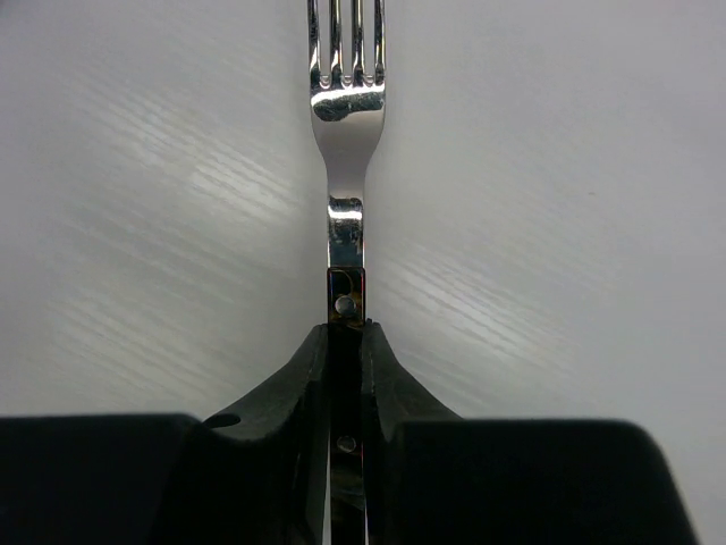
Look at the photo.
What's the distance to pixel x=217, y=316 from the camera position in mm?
156 mm

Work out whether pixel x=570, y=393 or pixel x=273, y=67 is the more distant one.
pixel x=570, y=393

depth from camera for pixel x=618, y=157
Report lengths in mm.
170 mm

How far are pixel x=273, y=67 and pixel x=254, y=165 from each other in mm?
33 mm

